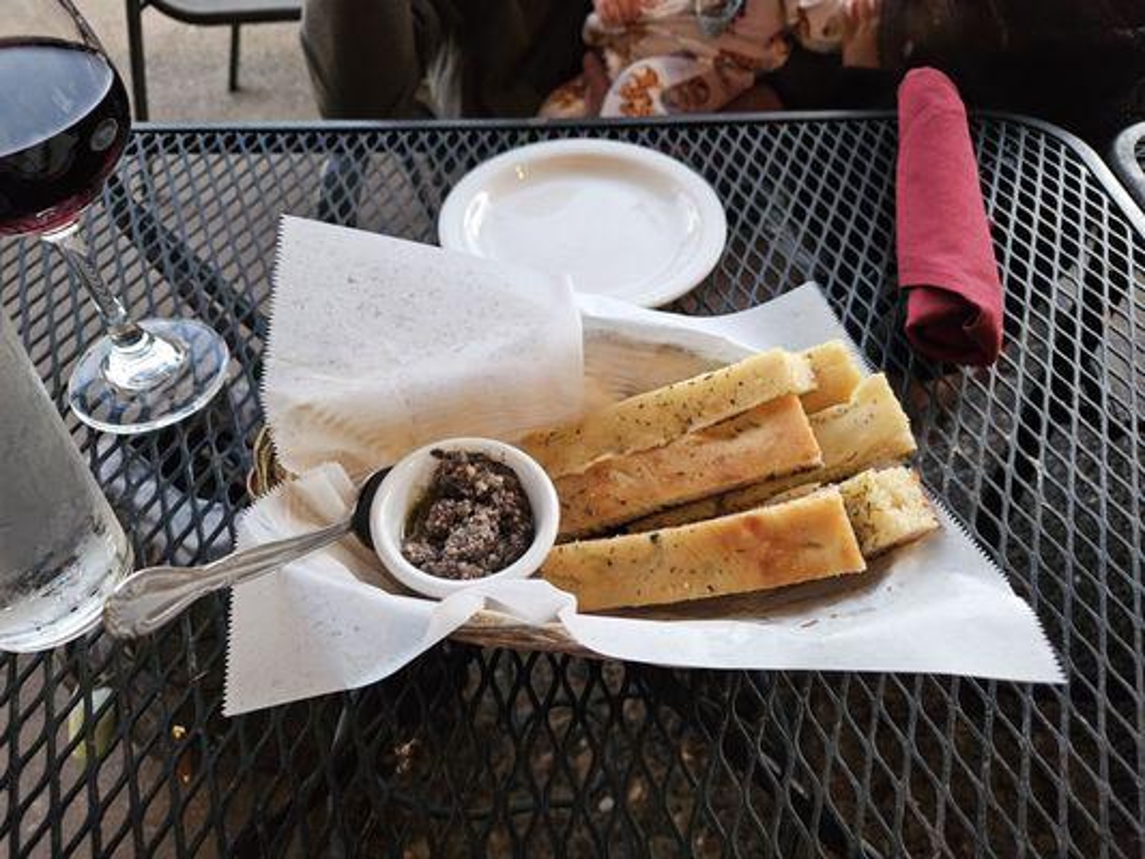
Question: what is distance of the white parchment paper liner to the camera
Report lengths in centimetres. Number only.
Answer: 64.9

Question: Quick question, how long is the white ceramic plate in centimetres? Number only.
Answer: 16.2

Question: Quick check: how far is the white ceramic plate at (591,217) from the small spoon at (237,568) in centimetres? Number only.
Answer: 36.3

